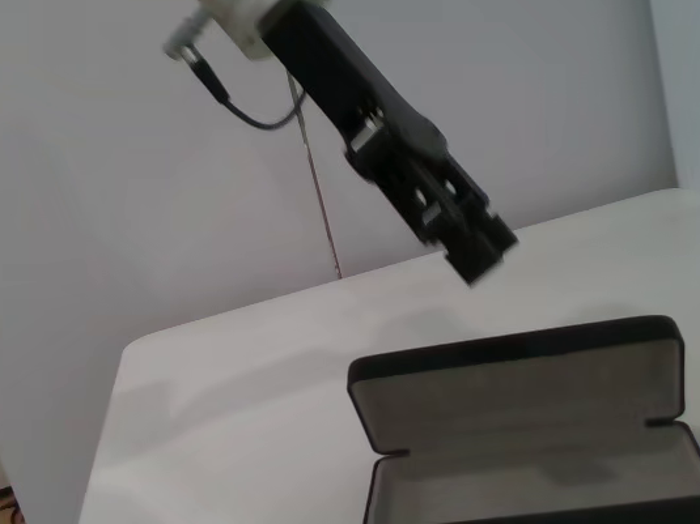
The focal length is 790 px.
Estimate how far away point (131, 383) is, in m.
0.652
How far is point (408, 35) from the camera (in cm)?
76.9
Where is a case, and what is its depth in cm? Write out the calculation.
Position in the image: (548, 426)
Endpoints: (384, 456), (674, 420)
Size in the image = √((674 - 384)² + (456 - 420)²) = 292 px
Real size ≈ 15.2 cm
Depth = focal length · real size / size in the image = 790 · 15.2 / 292 = 41.1 cm
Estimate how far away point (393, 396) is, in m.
0.405
